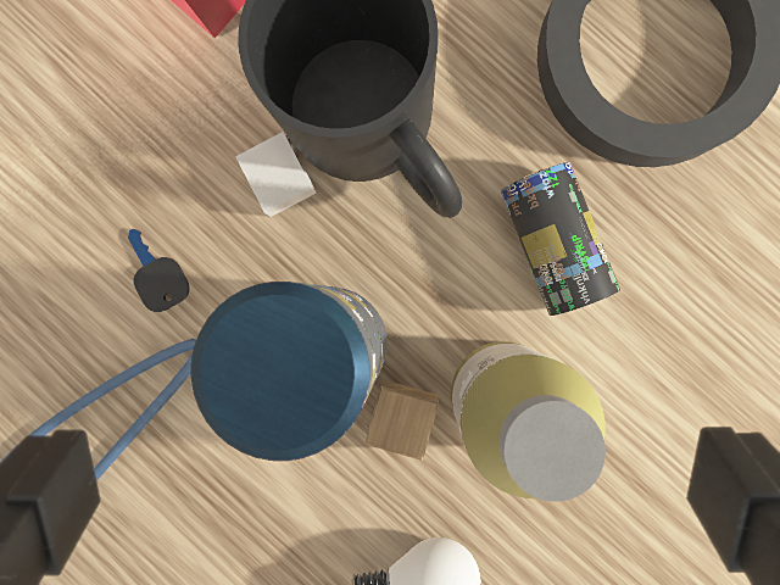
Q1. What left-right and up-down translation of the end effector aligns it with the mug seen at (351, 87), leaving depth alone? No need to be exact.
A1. The move is 19mm left and 31mm up.

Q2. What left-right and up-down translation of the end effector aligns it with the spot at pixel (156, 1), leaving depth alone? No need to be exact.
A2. The move is 113mm left and 68mm up.

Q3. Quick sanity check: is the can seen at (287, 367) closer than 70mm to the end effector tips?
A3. no

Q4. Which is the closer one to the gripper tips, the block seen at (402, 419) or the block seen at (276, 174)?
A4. The block seen at (402, 419) is nearest.

